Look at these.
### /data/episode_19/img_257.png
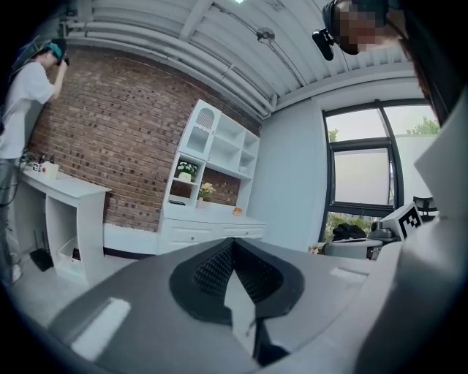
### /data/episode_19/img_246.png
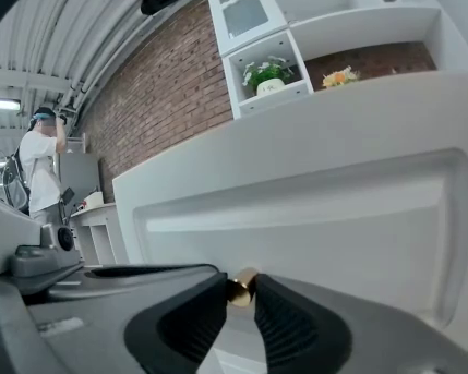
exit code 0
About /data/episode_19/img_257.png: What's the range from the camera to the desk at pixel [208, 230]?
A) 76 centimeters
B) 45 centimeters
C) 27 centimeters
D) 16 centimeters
A)
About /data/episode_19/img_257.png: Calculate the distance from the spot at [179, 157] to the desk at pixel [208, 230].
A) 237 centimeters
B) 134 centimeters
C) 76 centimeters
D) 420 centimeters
C)
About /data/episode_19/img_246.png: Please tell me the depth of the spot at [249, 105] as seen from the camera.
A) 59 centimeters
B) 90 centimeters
A)
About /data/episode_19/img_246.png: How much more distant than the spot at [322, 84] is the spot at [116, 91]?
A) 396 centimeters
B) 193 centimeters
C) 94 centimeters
C)
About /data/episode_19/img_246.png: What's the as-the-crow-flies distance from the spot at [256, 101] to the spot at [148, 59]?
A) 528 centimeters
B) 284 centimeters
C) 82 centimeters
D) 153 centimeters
D)
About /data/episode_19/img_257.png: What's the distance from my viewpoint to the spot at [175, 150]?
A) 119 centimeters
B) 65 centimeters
A)
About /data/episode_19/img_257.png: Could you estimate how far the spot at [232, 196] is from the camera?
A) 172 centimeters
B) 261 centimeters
A)
